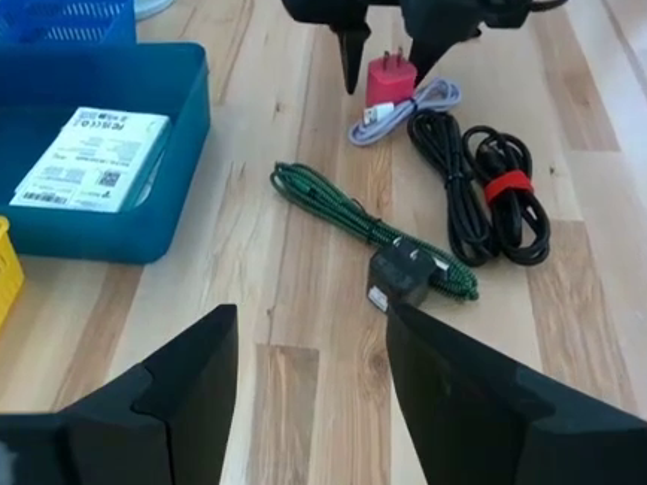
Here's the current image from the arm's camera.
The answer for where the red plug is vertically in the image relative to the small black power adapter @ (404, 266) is up.
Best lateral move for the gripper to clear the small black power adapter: left.
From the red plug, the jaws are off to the left as seen in the photo.
